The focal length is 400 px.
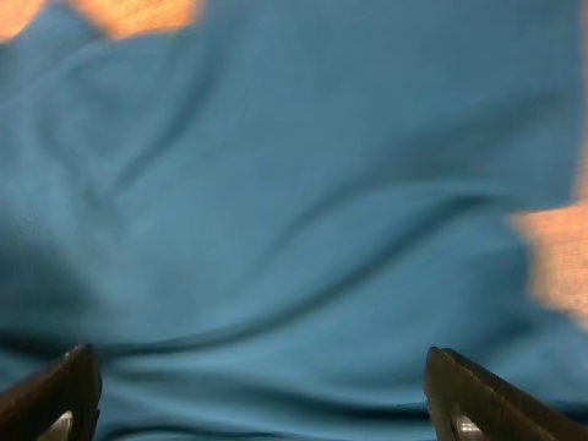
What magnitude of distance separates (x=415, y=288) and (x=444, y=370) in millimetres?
203

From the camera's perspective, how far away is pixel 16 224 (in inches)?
13.37

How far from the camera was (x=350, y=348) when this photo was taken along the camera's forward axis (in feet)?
0.968

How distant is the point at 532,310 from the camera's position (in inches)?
10.70

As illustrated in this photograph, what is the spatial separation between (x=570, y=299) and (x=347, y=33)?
0.760ft

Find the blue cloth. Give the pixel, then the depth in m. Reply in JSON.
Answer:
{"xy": [287, 208], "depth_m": 0.296}

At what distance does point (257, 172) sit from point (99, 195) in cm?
13.8

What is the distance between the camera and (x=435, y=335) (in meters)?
0.284

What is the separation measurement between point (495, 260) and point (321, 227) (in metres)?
0.119

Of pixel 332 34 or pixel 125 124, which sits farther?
pixel 125 124

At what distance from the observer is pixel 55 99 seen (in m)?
0.323

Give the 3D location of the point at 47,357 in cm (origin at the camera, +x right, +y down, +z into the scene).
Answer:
(-22.2, 12.3, 34.3)

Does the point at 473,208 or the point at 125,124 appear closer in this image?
the point at 473,208

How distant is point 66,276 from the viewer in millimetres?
334

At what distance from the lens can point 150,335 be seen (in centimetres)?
32.3

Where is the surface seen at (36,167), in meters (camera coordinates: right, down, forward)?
(-0.225, -0.046, 0.332)

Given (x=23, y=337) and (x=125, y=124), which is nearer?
(x=125, y=124)

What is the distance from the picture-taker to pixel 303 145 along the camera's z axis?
0.290m
